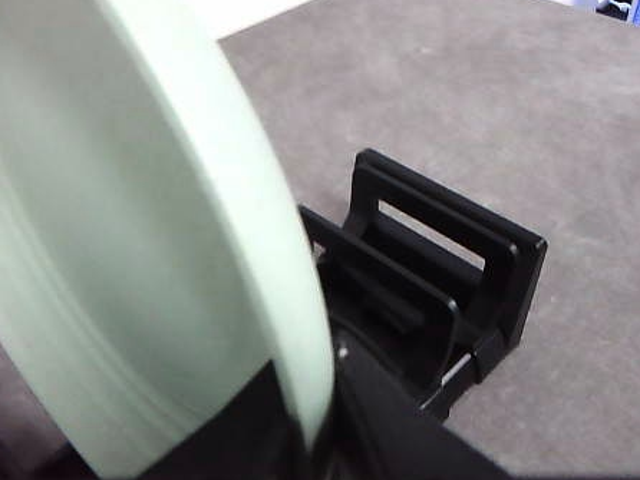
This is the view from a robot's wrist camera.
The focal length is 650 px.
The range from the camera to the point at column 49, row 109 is 0.155 m.
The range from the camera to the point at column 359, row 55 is 0.639 m.
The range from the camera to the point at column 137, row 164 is 0.142 m.
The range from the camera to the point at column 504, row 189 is 0.476 m.
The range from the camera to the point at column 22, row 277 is 0.193 m.
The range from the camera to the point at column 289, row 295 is 0.088 m.
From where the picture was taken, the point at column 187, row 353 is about 0.167 m away.
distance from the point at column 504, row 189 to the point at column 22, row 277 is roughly 0.364 m
